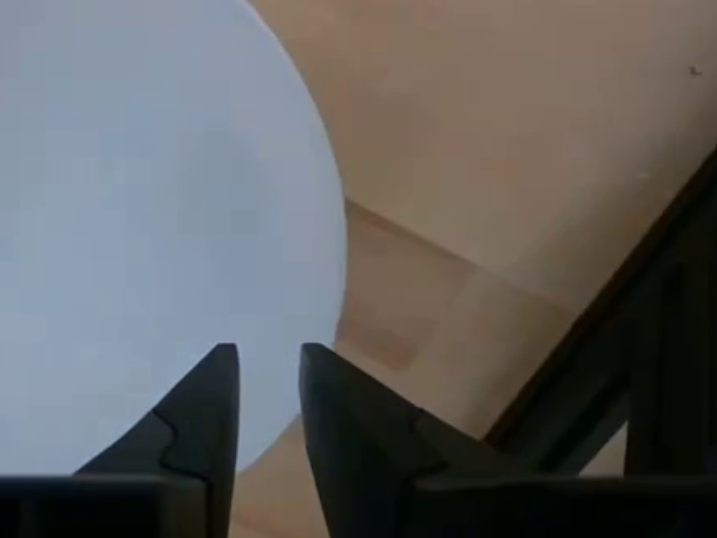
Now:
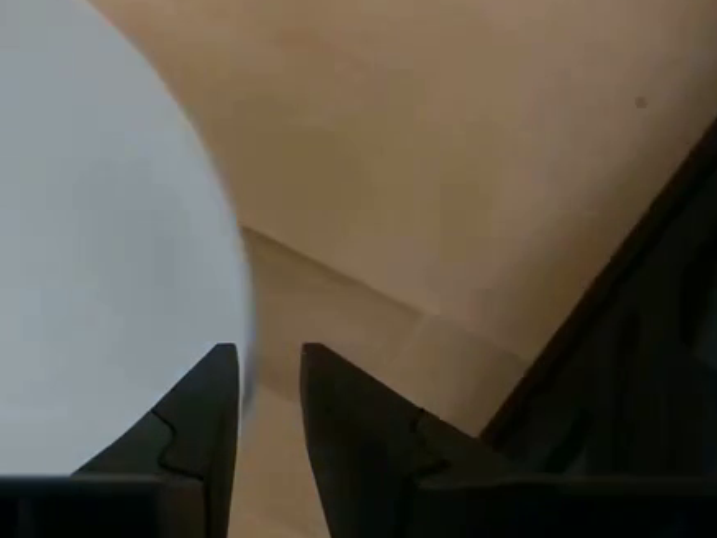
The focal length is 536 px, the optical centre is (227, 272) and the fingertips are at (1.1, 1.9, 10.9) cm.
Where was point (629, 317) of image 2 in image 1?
[673, 270]
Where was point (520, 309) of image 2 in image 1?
[570, 265]
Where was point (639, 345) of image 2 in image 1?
[682, 296]
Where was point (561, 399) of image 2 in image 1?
[606, 349]
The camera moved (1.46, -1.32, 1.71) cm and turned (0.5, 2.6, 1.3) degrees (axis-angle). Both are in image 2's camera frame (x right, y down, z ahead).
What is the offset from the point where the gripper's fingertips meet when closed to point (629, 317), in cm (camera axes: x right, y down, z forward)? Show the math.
Same point in image 1: (673, 270)
Lens distortion: small
Without the rotation = (673, 270) rotated by (-0.5, -2.6, -1.3) degrees = (633, 265)
Parallax in y = 265 - 317 = -52 px
Pixels from centre = 265 - 272 = -7 px
Depth = (focal length * move down - pixels from centre * move ahead) / parallax = (536 * (-1.32) - (-7) * 1.71) / (-52) = (-707.52 - (-11.97)) / (-52) = -695.55 / (-52) = 13.4 cm
Right of the camera: about 10.2 cm
Down from the camera: about 1.1 cm
Offset = (right, down, depth) - fingertips = (10.2, 1.1, 13.4) - (1.1, 1.9, 10.9) = (9.1, -0.8, 2.5) cm
Is that point where the fingertips would close? no
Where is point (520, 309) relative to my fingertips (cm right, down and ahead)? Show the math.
Same point in image 1: (570, 265)
Lens distortion: small
Without the rotation = (570, 265) rotated by (-0.5, -2.6, -1.3) degrees = (536, 263)
Parallax in y = 263 - 309 = -46 px
Pixels from centre = 263 - 272 = -9 px
Depth = (focal length * move down - pixels from centre * move ahead) / parallax = (536 * (-1.32) - (-9) * 1.71) / (-46) = (-707.52 - (-15.39)) / (-46) = -692.13 / (-46) = 15.0 cm
Right of the camera: about 8.3 cm
Down from the camera: about 1.1 cm
Offset = (right, down, depth) - fingertips = (8.3, 1.1, 15.0) - (1.1, 1.9, 10.9) = (7.2, -0.8, 4.1) cm
Is that point where the fingertips would close? no
